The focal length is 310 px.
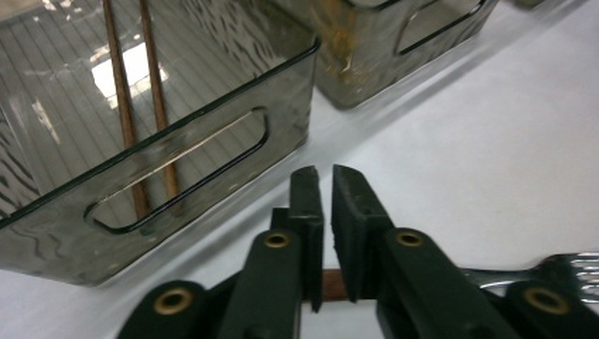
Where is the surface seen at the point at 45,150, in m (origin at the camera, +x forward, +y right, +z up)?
(0.193, -0.161, 0.012)

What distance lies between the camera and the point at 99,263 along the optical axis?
13.9cm

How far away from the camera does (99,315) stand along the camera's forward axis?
15.0 centimetres

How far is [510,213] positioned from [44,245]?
22.4 centimetres

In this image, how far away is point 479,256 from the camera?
0.539 feet

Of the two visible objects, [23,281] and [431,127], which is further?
[431,127]

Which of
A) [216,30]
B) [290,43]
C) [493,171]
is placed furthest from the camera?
[216,30]

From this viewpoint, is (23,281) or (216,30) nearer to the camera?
(23,281)

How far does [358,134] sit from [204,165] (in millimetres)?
99

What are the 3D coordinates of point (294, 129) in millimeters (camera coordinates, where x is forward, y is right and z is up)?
(172, -3, 23)

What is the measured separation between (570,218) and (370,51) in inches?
5.85

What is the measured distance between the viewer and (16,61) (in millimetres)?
229

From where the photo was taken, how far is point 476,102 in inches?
8.42

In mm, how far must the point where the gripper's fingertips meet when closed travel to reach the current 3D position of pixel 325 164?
78

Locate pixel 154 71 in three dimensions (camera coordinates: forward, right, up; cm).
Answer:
(22.1, -10.5, 7.1)

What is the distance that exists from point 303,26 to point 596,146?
0.676ft

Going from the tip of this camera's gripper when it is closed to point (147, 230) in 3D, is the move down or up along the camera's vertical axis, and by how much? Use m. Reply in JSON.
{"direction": "down", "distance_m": 0.022}

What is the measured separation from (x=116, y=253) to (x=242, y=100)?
9.4 cm

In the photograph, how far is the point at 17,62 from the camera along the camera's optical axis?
228mm

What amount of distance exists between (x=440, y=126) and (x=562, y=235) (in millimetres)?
91

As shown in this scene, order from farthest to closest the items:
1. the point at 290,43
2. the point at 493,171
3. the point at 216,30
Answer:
the point at 216,30, the point at 493,171, the point at 290,43

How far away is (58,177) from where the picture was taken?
184 millimetres

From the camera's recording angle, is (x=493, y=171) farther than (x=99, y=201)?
Yes

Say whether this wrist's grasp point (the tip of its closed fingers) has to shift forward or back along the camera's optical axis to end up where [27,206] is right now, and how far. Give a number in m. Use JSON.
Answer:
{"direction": "back", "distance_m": 0.018}

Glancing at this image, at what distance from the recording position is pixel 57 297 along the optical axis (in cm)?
15.3

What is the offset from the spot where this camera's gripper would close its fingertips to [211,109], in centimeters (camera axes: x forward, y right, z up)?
(0.1, -4.2, 3.0)

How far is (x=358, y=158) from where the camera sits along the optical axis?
193 mm
